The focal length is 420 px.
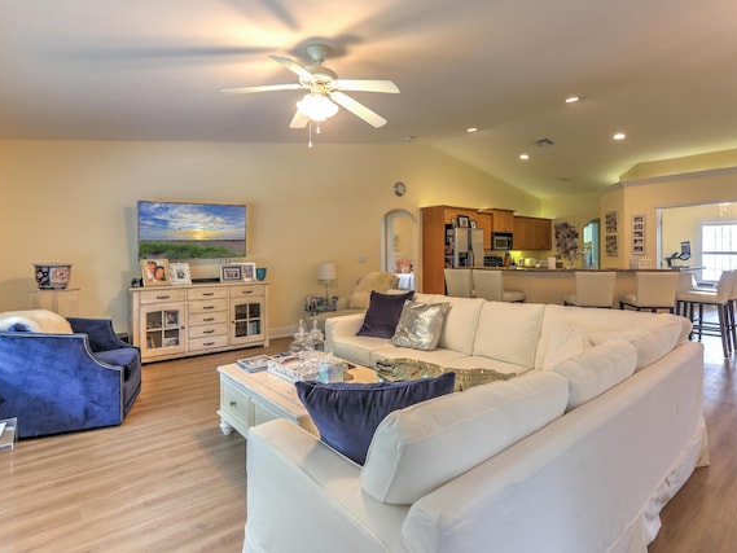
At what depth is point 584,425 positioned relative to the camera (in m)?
1.35

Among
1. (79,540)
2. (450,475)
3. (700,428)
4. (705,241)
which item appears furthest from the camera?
(705,241)

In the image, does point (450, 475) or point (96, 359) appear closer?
point (450, 475)

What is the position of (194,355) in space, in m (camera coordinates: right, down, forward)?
(-2.10, 0.96, 5.18)

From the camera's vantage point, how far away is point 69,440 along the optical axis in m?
2.91

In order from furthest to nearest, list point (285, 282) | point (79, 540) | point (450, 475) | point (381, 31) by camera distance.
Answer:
point (285, 282) → point (381, 31) → point (79, 540) → point (450, 475)

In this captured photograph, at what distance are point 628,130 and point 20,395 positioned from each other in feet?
24.0

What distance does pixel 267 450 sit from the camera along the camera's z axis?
4.92ft

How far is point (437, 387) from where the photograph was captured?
4.32ft

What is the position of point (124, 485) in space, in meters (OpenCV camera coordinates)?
(-1.34, 1.15, 2.35)

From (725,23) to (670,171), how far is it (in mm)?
4361

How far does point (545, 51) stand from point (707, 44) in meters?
1.52

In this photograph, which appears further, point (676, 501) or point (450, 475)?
point (676, 501)

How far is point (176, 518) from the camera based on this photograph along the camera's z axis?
2.04 meters

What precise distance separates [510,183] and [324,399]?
8.90 metres

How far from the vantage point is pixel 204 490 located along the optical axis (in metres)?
2.29

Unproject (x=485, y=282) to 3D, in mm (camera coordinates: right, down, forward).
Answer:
(1494, 81, 5340)

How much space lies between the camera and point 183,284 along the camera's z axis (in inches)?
203

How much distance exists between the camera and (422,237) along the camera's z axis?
25.3 ft

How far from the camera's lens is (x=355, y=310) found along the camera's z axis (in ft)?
19.9

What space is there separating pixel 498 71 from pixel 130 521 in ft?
13.8

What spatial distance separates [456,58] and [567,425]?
3126mm
